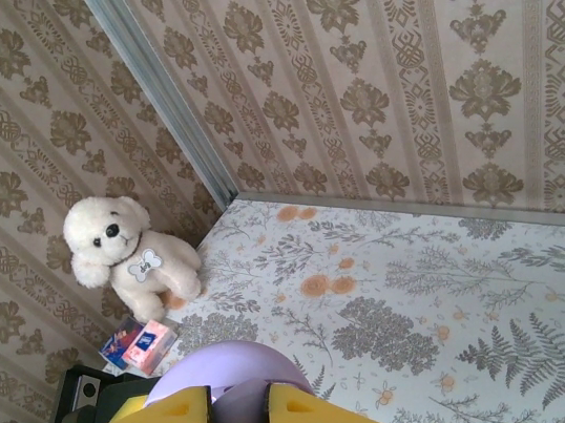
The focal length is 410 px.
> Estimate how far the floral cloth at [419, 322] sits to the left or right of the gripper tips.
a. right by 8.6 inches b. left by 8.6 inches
a. right by 8.6 inches
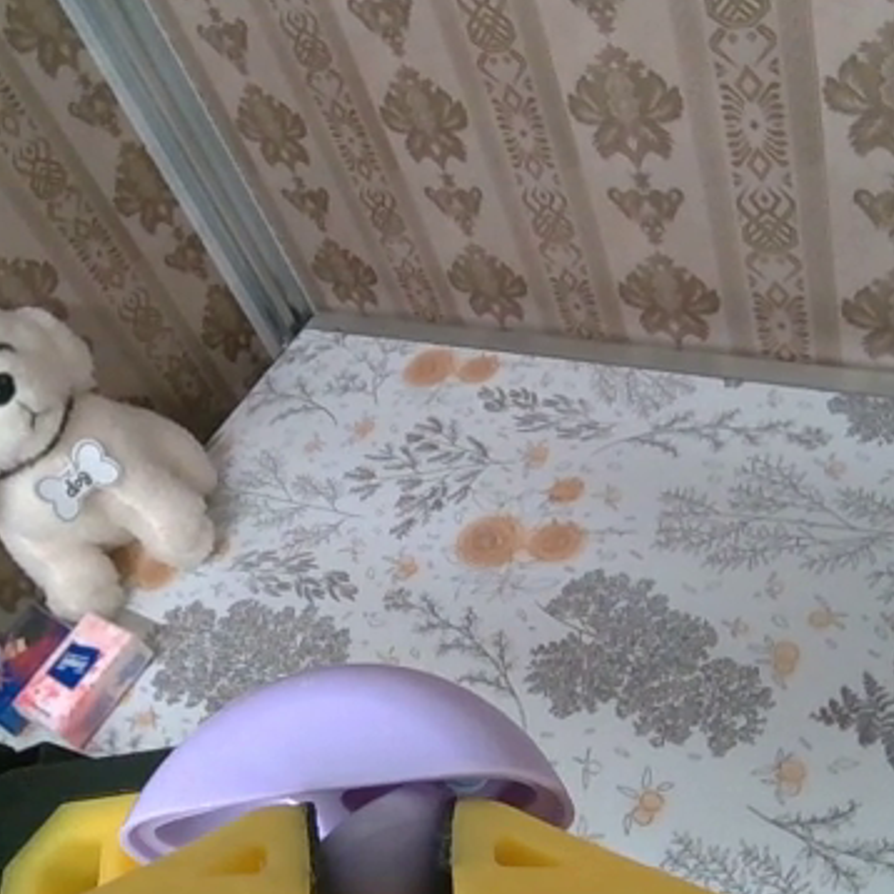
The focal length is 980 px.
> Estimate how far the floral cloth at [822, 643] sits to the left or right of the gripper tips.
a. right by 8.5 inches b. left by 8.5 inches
a. right by 8.5 inches
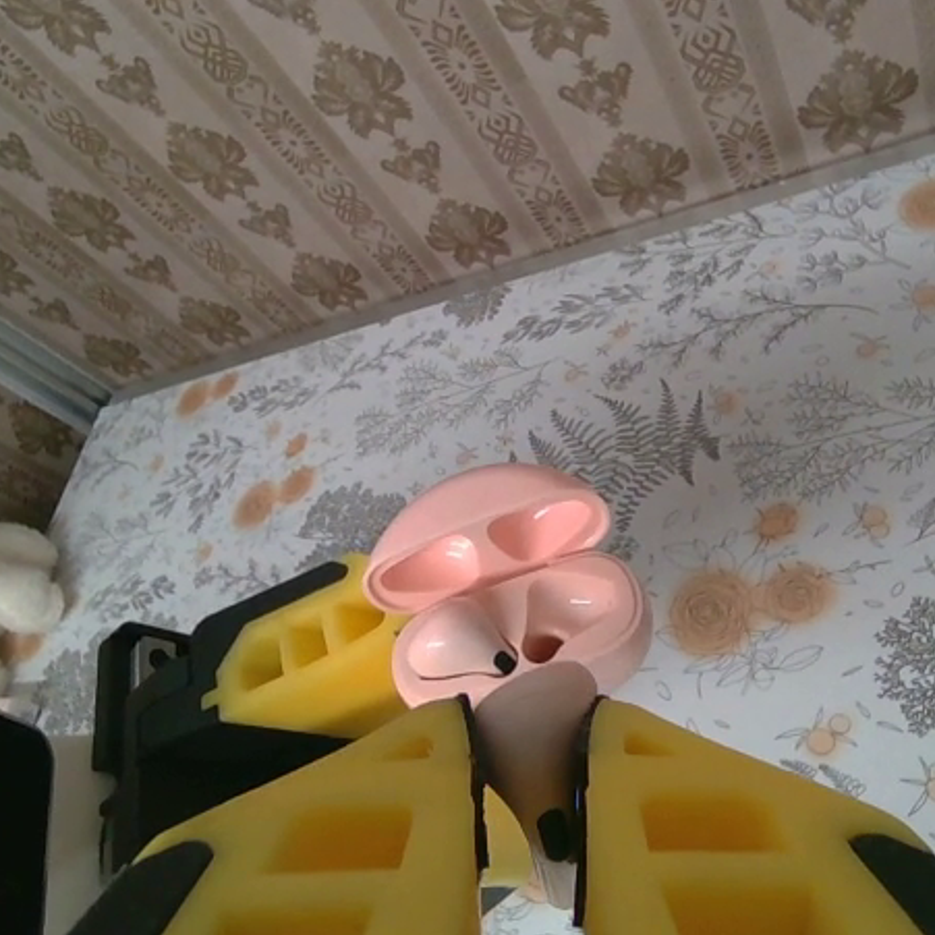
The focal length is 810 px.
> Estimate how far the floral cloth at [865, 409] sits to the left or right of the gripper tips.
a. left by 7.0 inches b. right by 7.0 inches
b. right by 7.0 inches
